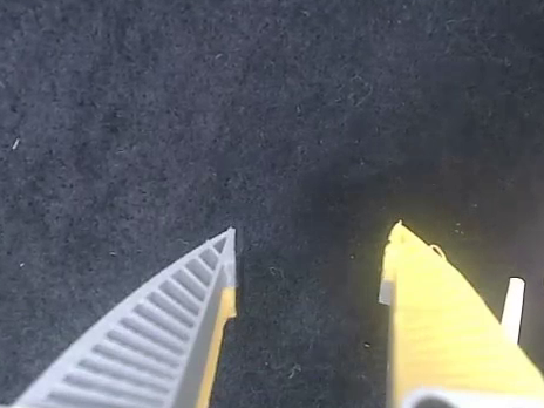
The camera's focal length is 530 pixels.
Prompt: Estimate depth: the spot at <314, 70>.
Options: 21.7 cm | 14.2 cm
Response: 14.2 cm

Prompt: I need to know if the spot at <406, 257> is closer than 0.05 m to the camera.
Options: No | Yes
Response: No

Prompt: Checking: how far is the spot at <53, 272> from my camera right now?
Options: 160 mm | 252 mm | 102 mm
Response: 160 mm

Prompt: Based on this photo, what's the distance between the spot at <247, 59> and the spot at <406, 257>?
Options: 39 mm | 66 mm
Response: 66 mm

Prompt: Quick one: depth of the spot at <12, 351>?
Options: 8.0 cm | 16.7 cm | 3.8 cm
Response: 16.7 cm

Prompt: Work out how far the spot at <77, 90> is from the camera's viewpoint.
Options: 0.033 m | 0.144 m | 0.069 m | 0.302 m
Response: 0.144 m

